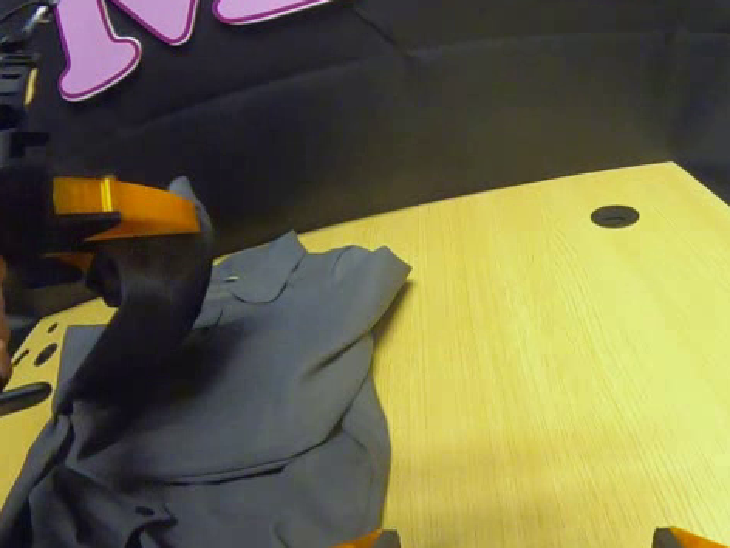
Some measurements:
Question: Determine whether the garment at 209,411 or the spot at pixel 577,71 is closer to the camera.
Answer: the garment at 209,411

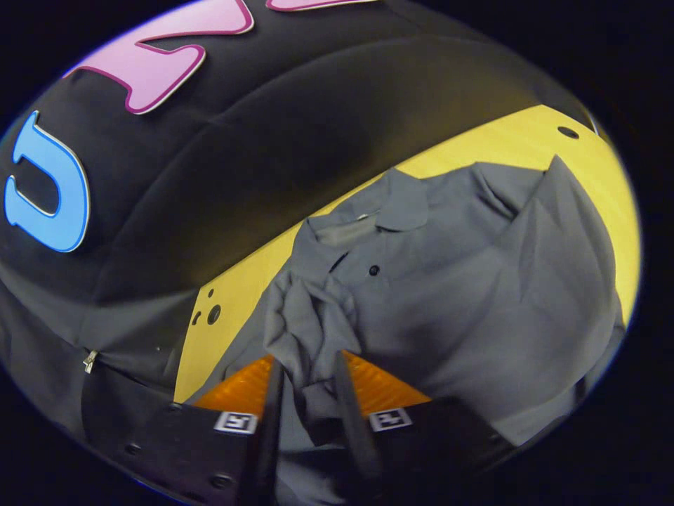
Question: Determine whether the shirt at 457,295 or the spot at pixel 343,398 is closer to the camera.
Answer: the spot at pixel 343,398

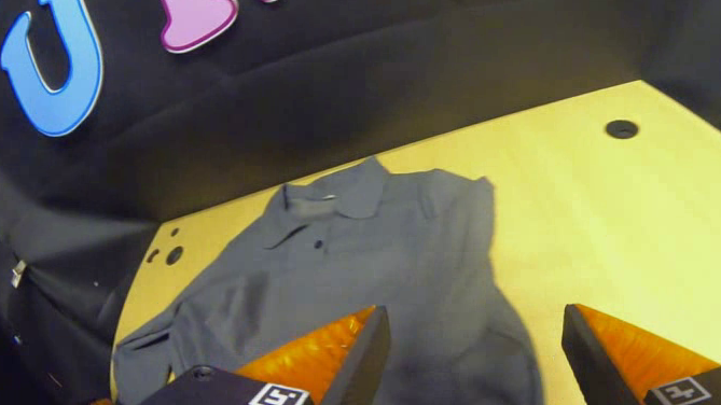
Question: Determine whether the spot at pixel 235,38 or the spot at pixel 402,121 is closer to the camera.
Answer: the spot at pixel 235,38

